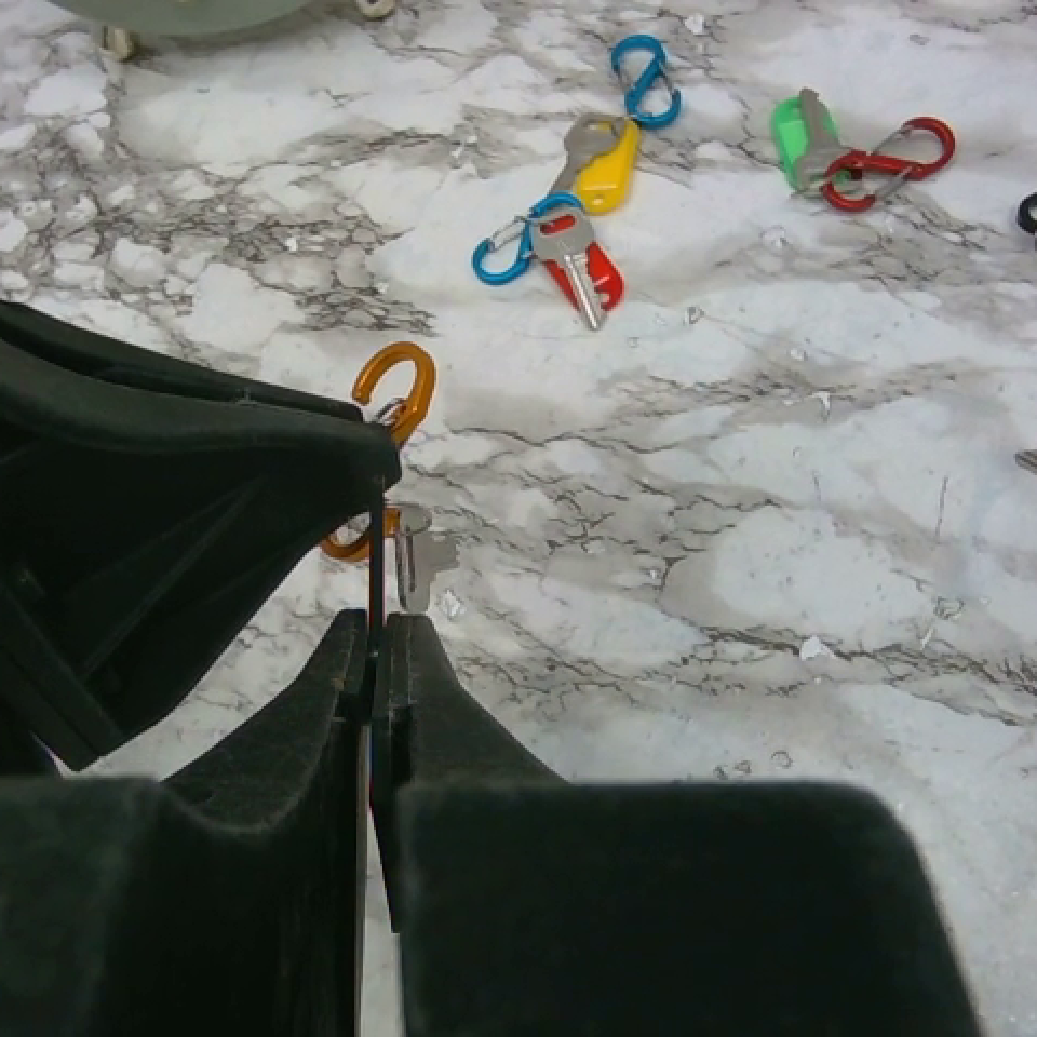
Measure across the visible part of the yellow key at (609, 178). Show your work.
Physical size ≈ 3.2 cm
Edges: (586, 205), (636, 148)
Apparent size = √((636 − 586)² + (205 − 148)²) = 76 px
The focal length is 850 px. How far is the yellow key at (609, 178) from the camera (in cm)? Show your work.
Distance = focal length × physical size / apparent size = 850 × 3.2 / 76 = 35.8 cm
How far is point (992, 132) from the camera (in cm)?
31.9
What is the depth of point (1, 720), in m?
0.135
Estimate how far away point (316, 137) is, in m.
0.414
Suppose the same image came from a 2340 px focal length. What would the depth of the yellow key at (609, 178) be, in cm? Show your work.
Distance = focal length × physical size / apparent size = 2340 × 3.2 / 76 = 98.5 cm
